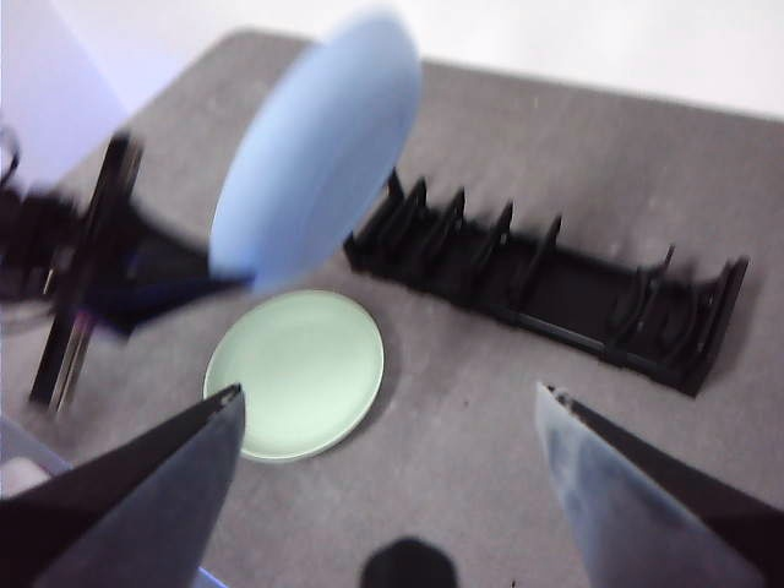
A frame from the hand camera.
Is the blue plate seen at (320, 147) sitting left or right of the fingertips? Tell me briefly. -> Should be left.
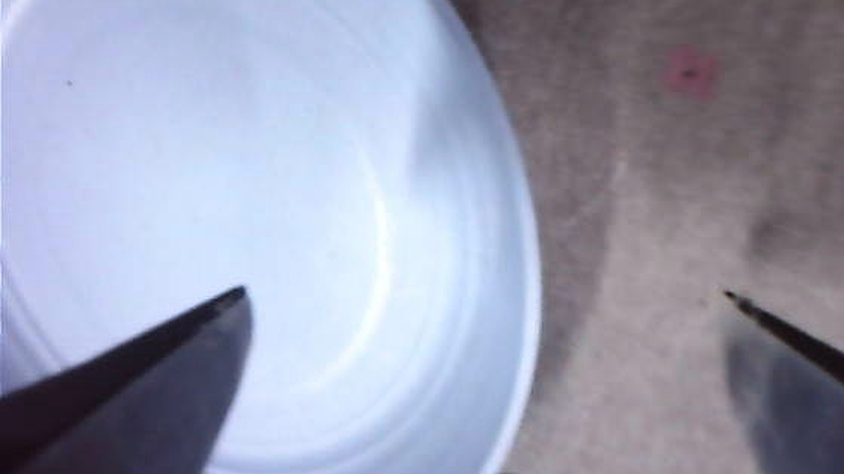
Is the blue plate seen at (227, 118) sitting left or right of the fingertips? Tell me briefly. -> Should be left.
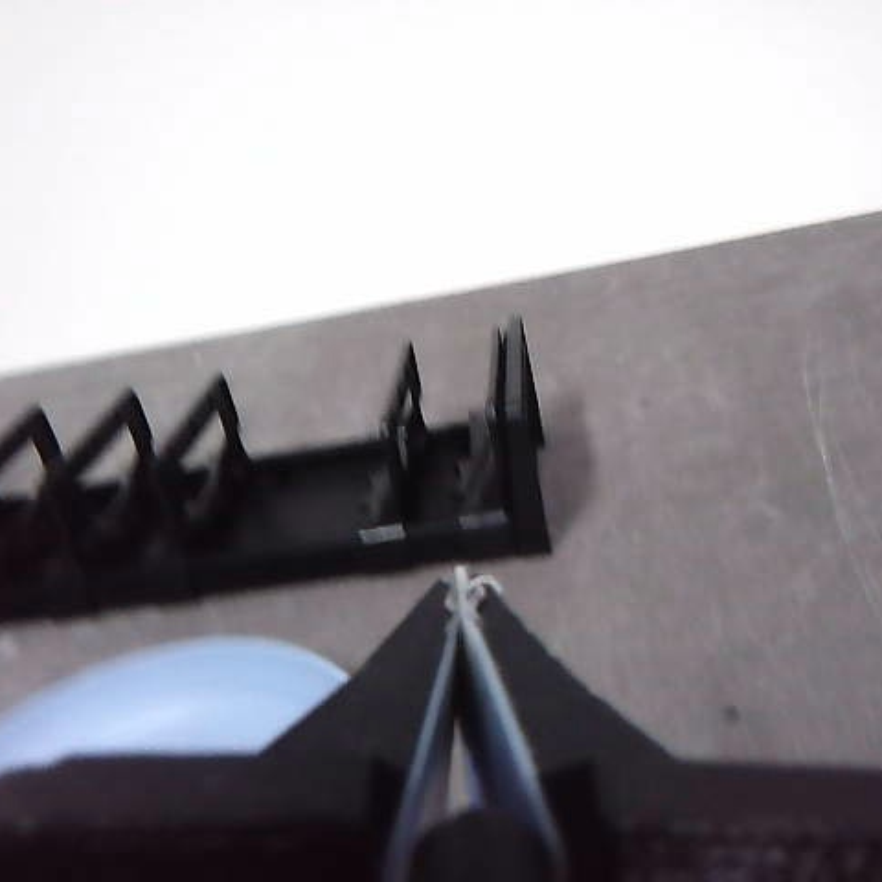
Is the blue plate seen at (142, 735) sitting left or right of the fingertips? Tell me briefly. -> Should be left.
